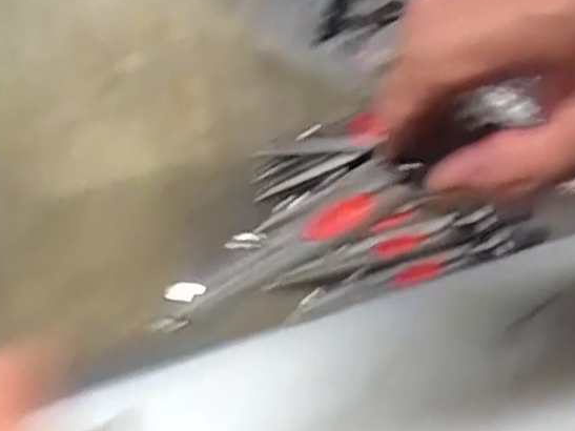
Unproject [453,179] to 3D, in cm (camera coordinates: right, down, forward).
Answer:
(5.0, -1.1, 24.9)

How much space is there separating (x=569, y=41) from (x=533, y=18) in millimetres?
12

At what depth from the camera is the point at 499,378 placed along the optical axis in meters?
0.36

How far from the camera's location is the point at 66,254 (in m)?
0.42

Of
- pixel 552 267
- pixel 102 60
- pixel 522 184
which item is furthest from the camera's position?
pixel 102 60

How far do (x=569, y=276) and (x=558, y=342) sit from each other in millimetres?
34

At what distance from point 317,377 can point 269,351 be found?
0.02 meters

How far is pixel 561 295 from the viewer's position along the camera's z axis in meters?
0.38

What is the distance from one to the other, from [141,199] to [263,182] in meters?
0.07

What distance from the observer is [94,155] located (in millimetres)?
463

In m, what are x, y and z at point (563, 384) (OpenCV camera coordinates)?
(0.121, 0.074, 0.358)

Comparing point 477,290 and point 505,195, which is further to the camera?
point 477,290

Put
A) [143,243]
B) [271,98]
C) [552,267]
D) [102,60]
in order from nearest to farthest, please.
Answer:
[552,267] → [143,243] → [271,98] → [102,60]

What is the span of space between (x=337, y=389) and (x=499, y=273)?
0.09 metres

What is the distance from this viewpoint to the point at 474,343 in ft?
1.19

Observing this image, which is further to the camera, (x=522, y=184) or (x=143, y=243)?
(x=143, y=243)

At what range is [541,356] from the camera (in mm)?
364

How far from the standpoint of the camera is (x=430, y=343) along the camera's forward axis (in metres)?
0.36

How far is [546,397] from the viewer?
0.35 metres

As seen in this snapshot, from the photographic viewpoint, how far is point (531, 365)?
0.36 meters

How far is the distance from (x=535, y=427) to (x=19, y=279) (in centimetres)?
25.6

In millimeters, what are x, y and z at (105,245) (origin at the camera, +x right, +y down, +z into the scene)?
(-96, 16, 425)
